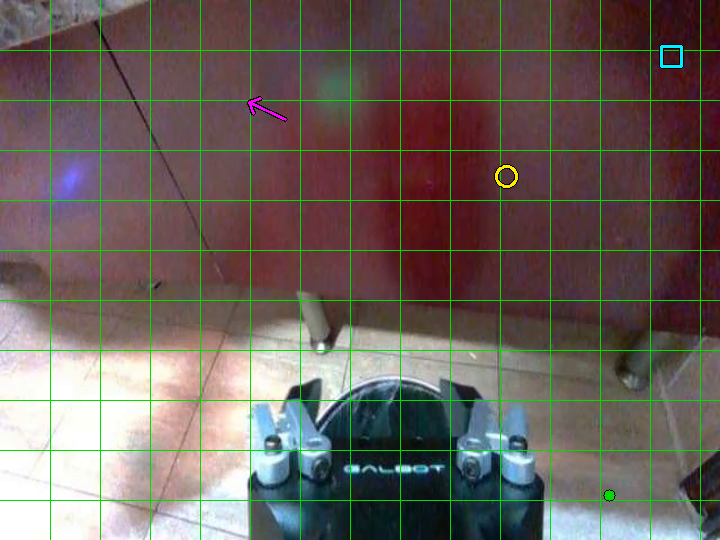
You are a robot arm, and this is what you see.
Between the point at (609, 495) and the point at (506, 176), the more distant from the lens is the point at (609, 495).
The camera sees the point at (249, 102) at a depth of 414 mm.
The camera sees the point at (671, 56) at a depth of 309 mm.
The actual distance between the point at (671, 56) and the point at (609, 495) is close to 511 mm.
